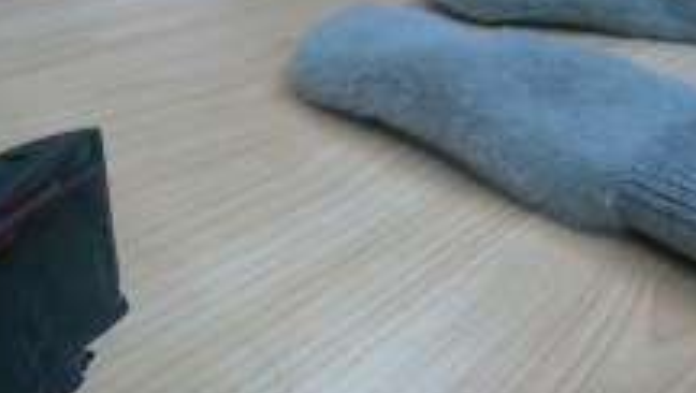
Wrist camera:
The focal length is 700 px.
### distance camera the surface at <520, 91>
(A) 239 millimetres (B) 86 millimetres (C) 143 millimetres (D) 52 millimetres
A

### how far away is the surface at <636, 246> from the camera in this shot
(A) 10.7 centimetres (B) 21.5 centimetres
B

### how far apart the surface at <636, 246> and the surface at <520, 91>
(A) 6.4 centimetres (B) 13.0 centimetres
A

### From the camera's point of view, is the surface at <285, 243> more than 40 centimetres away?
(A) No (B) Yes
A

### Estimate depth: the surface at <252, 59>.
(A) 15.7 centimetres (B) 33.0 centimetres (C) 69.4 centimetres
B

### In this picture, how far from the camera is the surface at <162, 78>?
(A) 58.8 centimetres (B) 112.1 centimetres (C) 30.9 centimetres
C

